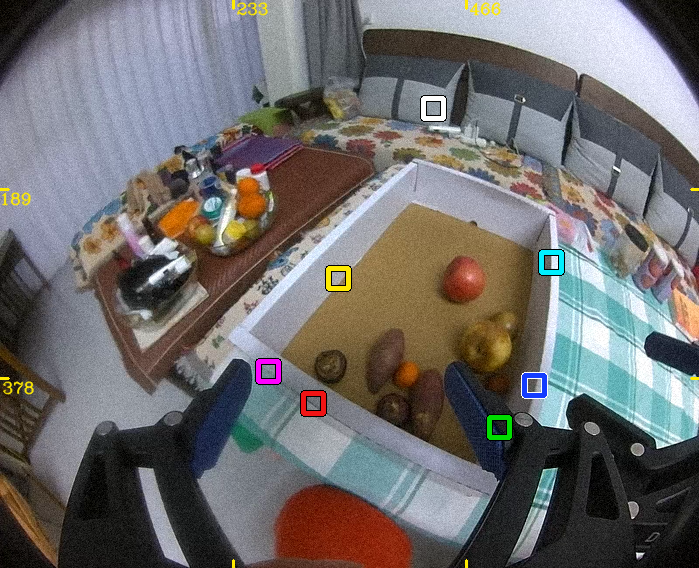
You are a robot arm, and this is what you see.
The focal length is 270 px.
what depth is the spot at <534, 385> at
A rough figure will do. 216 millimeters
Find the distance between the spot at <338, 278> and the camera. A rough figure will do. 420 millimeters
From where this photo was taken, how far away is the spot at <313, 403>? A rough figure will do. 218 millimeters
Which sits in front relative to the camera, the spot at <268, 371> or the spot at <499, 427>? the spot at <499, 427>
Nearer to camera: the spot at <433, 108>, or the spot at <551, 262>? the spot at <551, 262>
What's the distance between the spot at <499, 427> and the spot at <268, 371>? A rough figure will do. 214 millimeters
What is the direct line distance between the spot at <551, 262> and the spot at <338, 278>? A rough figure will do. 335 millimeters
